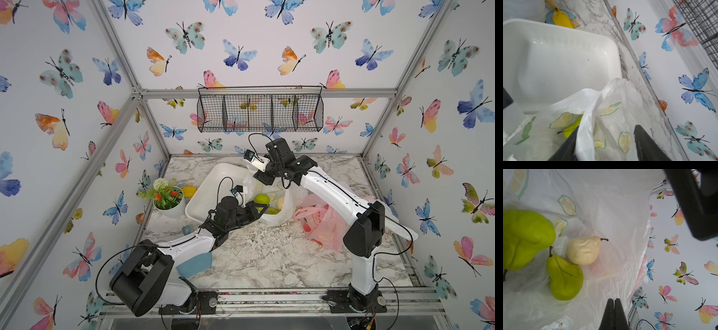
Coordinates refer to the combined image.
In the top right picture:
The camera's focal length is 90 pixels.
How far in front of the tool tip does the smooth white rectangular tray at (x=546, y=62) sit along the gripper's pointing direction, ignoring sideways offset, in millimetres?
That'd be 241 mm.

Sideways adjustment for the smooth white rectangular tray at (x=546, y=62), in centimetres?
21.0 cm left, approximately.

